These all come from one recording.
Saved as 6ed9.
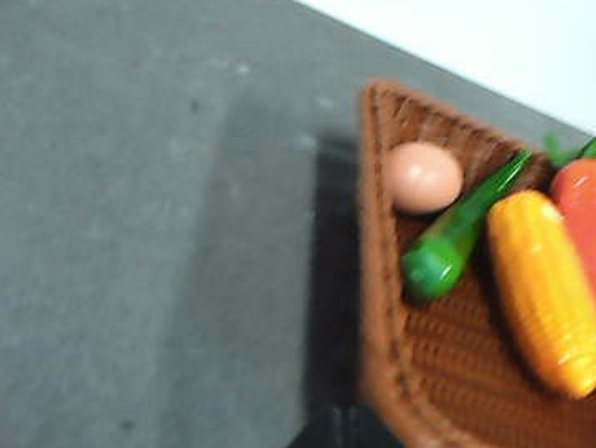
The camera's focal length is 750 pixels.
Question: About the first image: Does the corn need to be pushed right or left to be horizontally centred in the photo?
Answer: Left

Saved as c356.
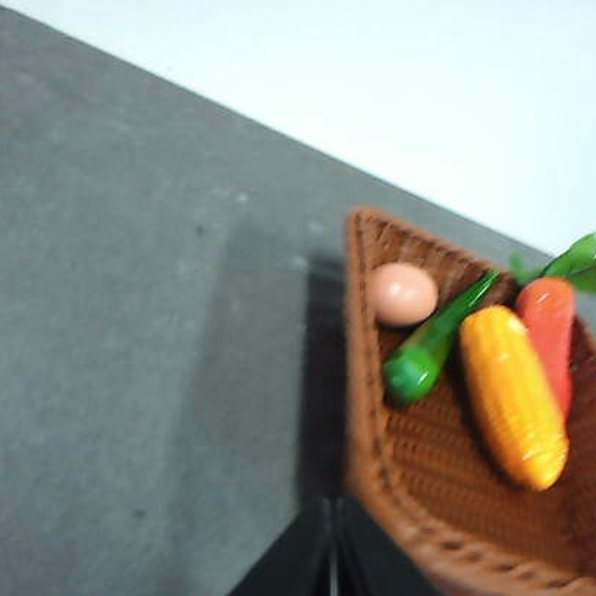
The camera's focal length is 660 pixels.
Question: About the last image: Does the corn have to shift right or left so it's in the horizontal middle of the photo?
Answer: Left

